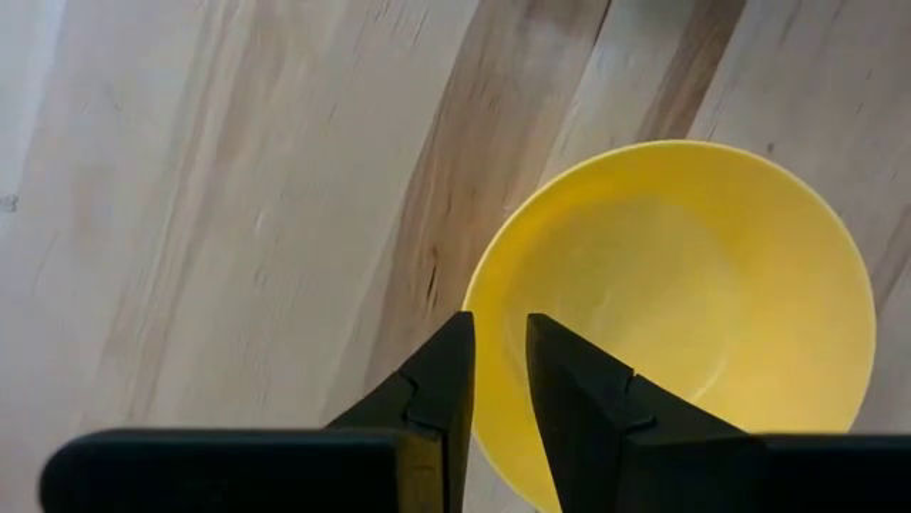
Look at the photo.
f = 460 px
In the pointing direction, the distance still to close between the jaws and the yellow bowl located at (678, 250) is 0.065 m.
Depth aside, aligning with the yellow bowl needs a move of 0.071 m to the right and 0.002 m up.
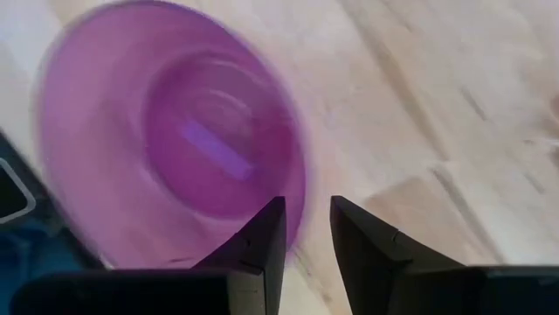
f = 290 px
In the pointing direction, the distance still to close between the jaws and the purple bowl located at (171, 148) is 0.056 m.
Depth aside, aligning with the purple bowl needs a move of 0.074 m to the left and 0.005 m up.
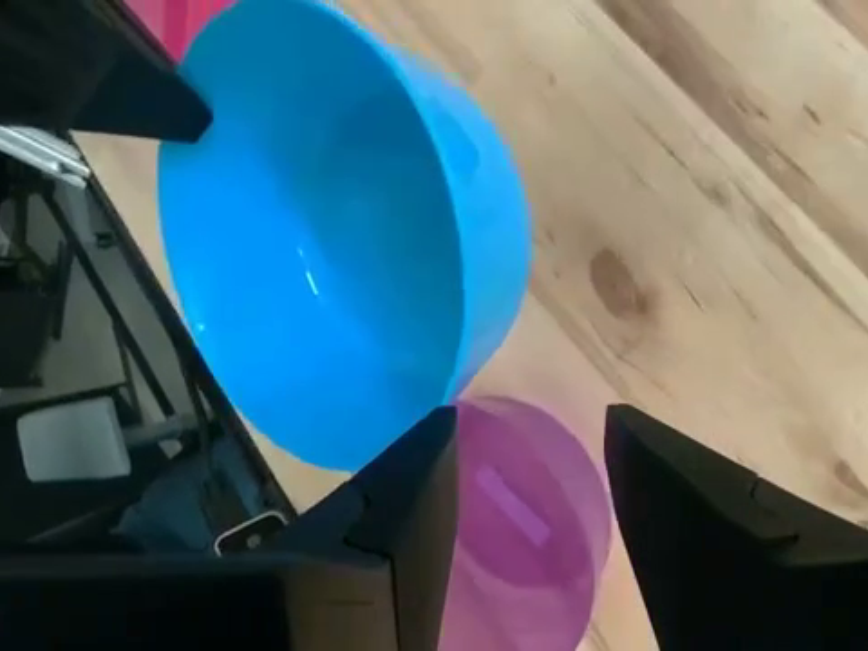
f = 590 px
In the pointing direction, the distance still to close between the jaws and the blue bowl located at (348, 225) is 0.091 m.
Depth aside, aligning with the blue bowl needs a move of 0.054 m to the left and 0.020 m up.
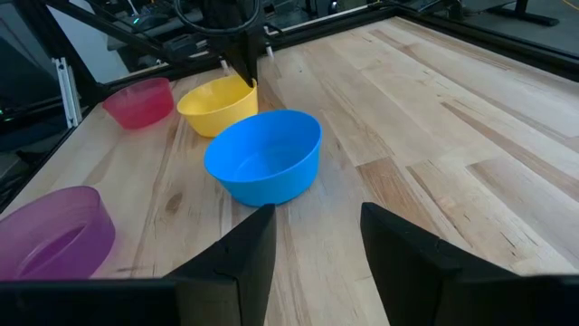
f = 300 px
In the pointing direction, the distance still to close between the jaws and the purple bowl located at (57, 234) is 0.174 m.
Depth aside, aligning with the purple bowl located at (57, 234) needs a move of 0.269 m to the left and 0.127 m down.
